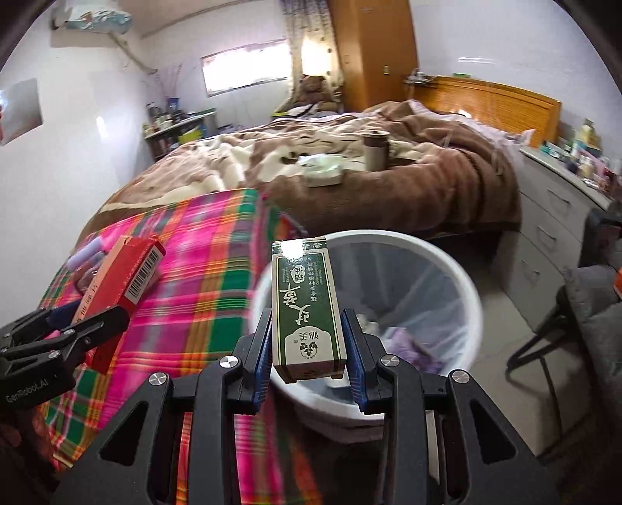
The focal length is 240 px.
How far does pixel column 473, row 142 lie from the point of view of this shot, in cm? 64.0 centimeters
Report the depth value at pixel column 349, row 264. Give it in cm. 33.4 centimeters
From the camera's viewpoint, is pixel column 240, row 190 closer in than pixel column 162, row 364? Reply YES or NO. NO
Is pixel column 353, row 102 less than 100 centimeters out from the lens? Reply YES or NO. NO
